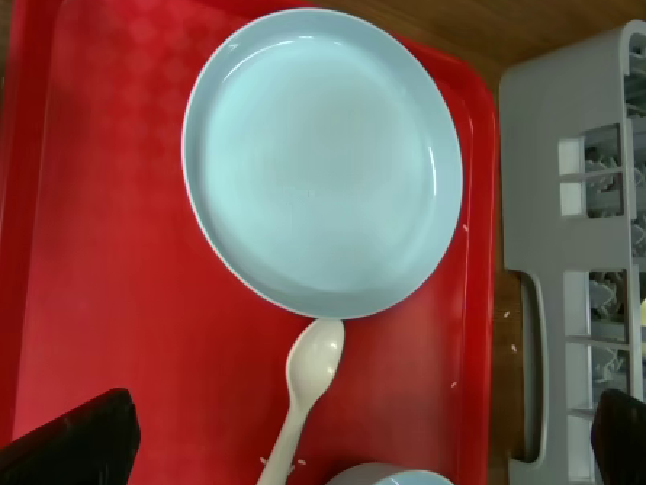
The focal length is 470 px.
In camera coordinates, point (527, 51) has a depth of fifteen inches.
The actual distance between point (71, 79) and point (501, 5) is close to thirteen inches.
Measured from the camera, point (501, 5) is fifteen inches away.
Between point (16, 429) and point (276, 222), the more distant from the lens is point (276, 222).
